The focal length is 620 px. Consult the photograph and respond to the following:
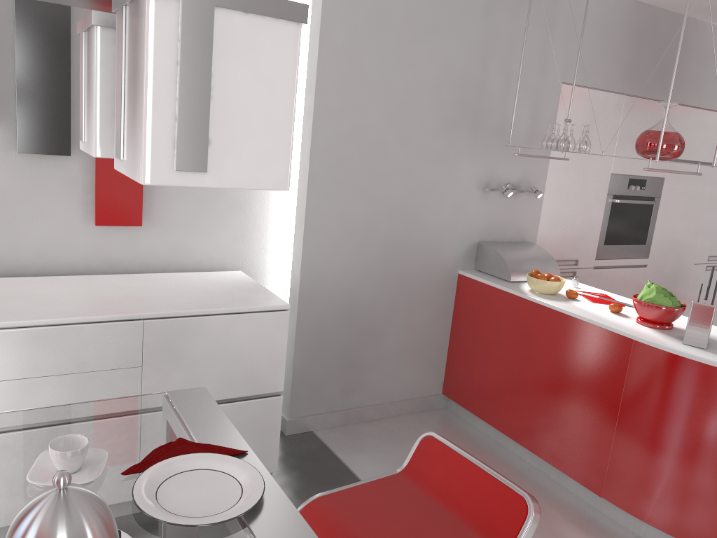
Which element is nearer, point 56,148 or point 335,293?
point 56,148

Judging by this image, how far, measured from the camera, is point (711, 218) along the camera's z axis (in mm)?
4900

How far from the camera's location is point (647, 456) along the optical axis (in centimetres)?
267

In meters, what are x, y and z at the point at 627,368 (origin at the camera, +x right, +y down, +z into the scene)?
(1.18, 0.44, 2.73)

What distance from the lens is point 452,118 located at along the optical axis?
3415 millimetres

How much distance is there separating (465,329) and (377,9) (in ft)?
5.97

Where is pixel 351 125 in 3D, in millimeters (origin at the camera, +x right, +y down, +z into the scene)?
(-37, -717, 3109)

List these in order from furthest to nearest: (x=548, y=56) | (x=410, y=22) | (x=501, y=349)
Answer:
(x=548, y=56), (x=501, y=349), (x=410, y=22)

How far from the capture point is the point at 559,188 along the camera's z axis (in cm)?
396

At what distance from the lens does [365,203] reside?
326 cm

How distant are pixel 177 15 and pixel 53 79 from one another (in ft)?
8.32

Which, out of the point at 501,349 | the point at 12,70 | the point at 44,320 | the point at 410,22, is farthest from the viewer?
the point at 501,349

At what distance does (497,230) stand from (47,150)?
2.46 meters

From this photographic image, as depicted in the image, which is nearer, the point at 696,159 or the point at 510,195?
the point at 510,195

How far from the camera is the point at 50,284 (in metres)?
2.58

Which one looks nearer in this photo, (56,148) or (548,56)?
(56,148)

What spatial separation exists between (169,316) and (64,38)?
1.22 metres

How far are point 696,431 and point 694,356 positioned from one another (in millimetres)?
310

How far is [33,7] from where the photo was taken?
2.45 m

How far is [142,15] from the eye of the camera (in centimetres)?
37

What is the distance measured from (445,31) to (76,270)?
7.17ft

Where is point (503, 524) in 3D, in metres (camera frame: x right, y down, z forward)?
(0.33, 0.58, 1.42)

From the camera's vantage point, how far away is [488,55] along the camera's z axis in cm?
344
